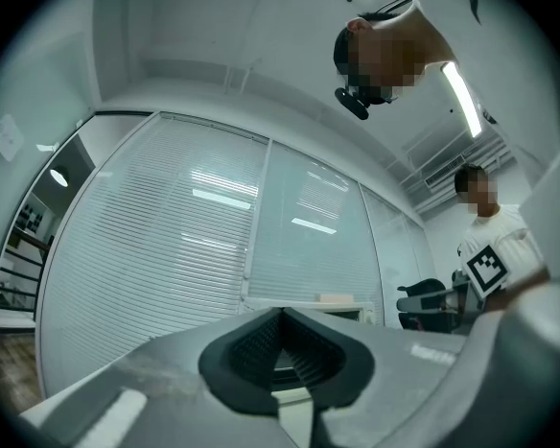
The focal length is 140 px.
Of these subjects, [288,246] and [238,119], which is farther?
[238,119]

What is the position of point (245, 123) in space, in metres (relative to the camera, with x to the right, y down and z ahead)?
(-0.324, -0.960, 1.212)

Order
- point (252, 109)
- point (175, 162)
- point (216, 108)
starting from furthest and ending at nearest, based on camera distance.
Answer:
point (252, 109) → point (216, 108) → point (175, 162)

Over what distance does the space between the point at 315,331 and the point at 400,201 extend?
2774 mm

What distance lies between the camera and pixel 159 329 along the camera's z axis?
382 mm

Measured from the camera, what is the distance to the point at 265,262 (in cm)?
69.9

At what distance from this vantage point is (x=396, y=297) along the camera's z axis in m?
1.02

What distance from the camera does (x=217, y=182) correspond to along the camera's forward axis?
808mm

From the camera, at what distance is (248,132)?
44.94 inches

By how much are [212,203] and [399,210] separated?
2375 millimetres

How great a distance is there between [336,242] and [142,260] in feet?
3.60

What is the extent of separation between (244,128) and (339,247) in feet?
4.10

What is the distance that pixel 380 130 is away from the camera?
5.741 ft

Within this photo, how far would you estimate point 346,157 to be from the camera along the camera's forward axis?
5.637ft

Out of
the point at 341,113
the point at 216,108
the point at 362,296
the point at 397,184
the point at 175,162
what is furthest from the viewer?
the point at 397,184

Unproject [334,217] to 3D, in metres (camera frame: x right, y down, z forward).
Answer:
(0.412, -0.054, 1.067)

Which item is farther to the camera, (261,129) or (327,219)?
(261,129)

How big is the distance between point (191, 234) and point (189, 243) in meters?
0.04

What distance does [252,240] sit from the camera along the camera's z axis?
2.352ft

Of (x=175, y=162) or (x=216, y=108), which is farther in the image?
(x=216, y=108)

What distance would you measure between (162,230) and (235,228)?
14.10 inches

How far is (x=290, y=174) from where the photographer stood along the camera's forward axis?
1089 millimetres

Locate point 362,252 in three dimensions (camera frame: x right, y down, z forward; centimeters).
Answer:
(64.9, 21.8, 103.2)
